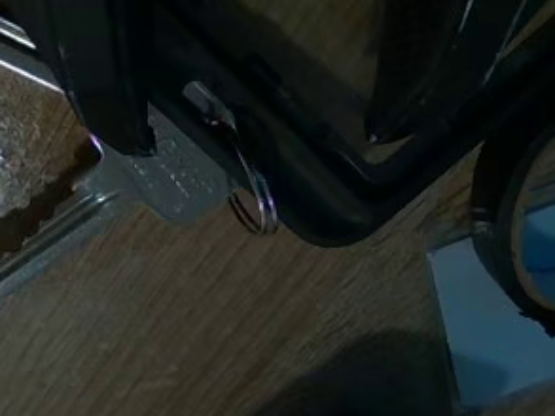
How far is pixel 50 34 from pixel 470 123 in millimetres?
73

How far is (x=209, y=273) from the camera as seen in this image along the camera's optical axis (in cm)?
14.2

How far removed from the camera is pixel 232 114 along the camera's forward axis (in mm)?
114

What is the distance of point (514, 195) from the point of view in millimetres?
135

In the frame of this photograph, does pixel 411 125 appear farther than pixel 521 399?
No

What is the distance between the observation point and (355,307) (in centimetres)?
15.8

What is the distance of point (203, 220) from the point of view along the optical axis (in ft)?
0.441

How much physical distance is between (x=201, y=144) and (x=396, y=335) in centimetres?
7.4

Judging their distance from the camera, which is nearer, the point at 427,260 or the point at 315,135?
the point at 315,135

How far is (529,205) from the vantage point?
0.152 meters

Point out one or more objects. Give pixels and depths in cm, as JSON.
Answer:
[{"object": "keys", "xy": [84, 186], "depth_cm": 12.3}]

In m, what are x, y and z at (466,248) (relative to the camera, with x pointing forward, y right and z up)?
(0.155, 0.038, -0.008)

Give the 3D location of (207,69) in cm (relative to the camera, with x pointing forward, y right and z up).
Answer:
(11.1, -1.1, 2.1)

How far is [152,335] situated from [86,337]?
1.3 cm

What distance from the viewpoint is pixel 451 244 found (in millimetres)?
153

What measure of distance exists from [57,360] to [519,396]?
0.114 meters

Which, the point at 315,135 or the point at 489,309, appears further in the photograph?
the point at 489,309

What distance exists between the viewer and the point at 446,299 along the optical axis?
0.162 metres
